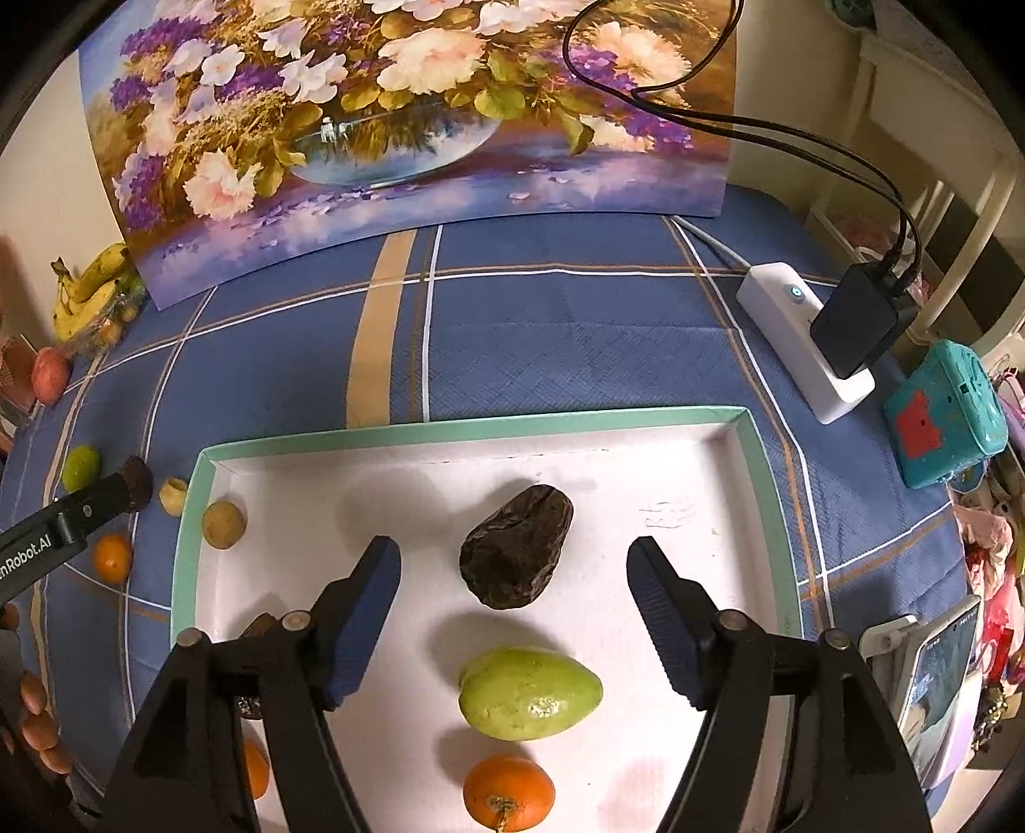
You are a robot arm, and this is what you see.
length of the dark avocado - 5.3 centimeters
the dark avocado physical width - 3.5 centimeters
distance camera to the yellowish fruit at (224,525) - 16.1 centimeters
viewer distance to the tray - 17.1 centimeters
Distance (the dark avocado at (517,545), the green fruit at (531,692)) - 5.5 centimeters
